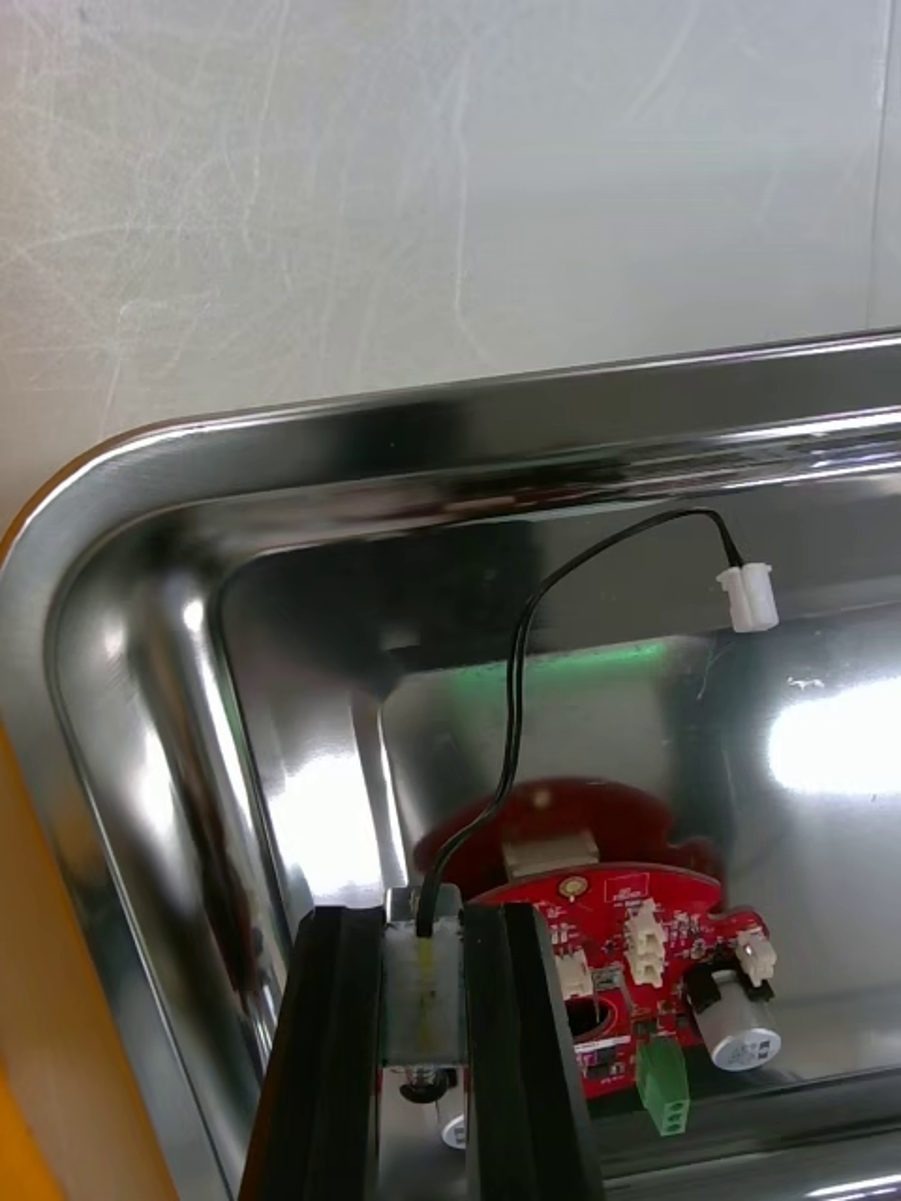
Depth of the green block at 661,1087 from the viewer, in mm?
Around 175 millimetres.
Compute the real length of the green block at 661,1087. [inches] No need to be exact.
Roughly 1 inch.
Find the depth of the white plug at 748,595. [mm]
Maybe 141 millimetres.
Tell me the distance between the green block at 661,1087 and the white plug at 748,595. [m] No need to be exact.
Looks like 0.12 metres.
